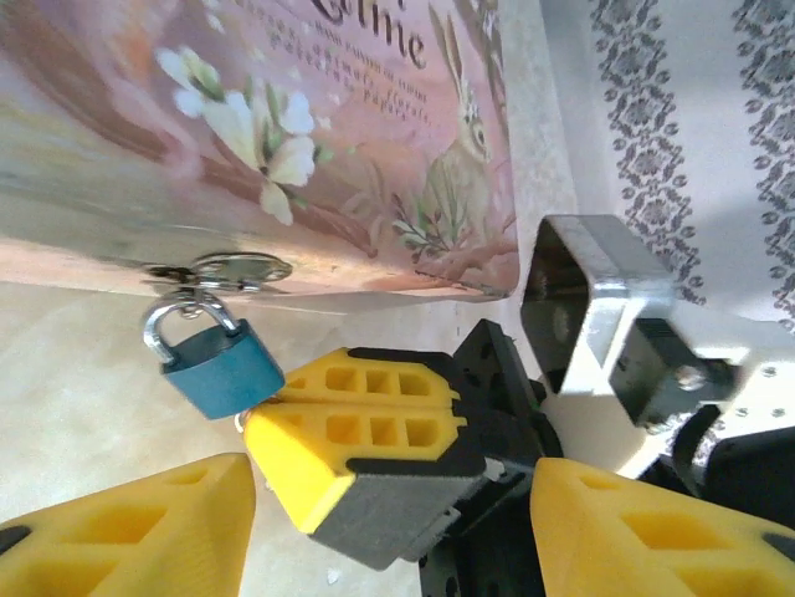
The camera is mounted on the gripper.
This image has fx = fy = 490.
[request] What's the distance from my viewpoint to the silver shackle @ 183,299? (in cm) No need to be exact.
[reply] 11 centimetres
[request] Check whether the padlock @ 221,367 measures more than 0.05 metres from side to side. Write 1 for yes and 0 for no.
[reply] 0
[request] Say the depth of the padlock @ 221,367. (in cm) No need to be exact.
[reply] 13 centimetres
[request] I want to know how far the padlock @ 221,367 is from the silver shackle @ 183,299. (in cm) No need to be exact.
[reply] 2 centimetres
